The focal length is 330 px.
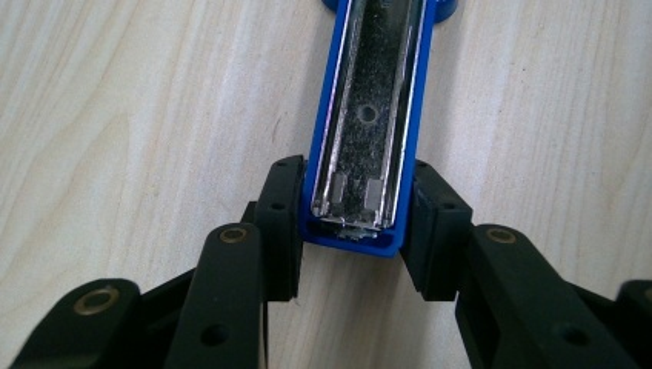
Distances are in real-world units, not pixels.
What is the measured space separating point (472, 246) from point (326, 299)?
54 mm

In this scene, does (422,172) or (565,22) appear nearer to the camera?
(422,172)

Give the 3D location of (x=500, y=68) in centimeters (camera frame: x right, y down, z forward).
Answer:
(6.1, -4.0, 11.5)

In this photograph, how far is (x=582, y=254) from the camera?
104mm

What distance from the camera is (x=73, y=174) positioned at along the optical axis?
0.121 metres

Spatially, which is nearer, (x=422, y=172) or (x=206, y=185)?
(x=422, y=172)

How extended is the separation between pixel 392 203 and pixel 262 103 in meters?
0.064

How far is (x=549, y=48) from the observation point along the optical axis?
0.115 metres

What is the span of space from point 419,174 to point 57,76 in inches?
5.53

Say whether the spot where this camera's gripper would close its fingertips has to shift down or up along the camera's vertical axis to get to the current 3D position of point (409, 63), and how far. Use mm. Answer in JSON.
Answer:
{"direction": "up", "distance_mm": 38}

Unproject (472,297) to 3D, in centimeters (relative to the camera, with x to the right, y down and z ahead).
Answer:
(3.3, 2.5, 7.3)

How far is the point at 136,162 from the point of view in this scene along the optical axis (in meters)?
0.120

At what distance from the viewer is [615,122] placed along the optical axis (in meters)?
0.110

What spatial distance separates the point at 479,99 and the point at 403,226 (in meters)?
0.061

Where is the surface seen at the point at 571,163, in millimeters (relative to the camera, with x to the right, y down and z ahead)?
(81, -7, 109)

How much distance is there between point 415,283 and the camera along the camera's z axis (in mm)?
82

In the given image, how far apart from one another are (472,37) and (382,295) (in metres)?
0.095

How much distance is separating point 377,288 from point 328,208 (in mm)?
39

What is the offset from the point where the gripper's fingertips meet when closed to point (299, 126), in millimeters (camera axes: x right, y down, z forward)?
(-20, -27, 5)

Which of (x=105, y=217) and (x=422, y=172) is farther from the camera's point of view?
(x=105, y=217)

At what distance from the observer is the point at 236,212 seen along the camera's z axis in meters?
0.115

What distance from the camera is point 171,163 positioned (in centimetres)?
11.9

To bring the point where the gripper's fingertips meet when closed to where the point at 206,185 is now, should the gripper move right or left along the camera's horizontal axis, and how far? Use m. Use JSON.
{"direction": "left", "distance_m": 0.052}

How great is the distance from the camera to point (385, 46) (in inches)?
3.55

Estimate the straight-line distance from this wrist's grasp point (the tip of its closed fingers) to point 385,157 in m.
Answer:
0.031
